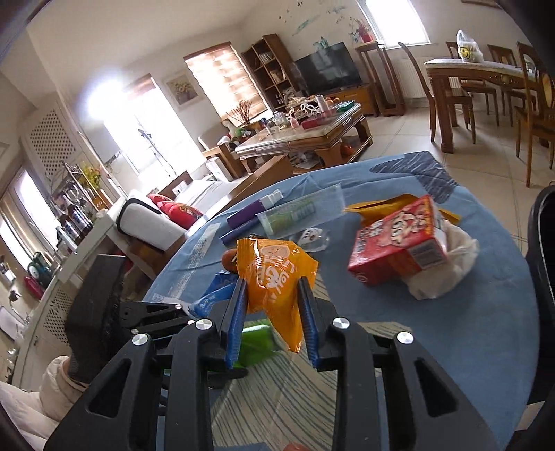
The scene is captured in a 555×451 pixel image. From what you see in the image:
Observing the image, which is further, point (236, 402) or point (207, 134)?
point (207, 134)

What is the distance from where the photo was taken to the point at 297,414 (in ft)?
0.391

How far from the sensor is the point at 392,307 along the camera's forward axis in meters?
0.150

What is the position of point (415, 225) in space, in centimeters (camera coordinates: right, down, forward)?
(10.5, -0.5, 13.2)

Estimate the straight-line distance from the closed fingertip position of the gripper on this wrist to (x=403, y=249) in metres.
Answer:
0.095

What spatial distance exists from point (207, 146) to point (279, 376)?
3.819 meters

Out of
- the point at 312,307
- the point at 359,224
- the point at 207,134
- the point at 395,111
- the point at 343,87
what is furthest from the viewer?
the point at 207,134

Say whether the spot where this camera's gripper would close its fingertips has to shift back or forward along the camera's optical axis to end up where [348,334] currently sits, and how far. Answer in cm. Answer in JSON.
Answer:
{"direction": "back", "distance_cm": 6.1}

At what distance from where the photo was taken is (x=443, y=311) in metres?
0.119

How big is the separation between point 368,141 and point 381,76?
1.394 meters

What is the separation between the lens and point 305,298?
97mm

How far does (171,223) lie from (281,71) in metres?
3.852

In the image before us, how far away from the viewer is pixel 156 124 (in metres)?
2.821

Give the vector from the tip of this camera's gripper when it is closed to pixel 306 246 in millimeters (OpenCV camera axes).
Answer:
(40, -20, 128)

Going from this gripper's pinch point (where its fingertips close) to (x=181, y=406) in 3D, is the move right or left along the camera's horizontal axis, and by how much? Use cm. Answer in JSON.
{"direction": "left", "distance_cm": 2.6}

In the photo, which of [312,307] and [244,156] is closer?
[312,307]

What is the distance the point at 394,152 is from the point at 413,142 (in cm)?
29.1

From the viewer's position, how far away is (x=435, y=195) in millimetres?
201

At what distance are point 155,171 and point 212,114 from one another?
58.16 inches

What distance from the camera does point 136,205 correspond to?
0.927m

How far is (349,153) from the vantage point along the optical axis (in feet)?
5.914

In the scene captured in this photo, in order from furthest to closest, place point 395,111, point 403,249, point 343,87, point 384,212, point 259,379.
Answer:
point 343,87 > point 395,111 > point 384,212 > point 259,379 > point 403,249

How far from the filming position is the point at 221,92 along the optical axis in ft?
11.101

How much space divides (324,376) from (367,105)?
3370 mm

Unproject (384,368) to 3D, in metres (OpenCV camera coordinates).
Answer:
(0.043, 0.052, 0.061)

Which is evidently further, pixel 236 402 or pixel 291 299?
pixel 236 402

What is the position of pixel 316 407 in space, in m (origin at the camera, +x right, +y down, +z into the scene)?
(0.033, 0.131, 0.118)
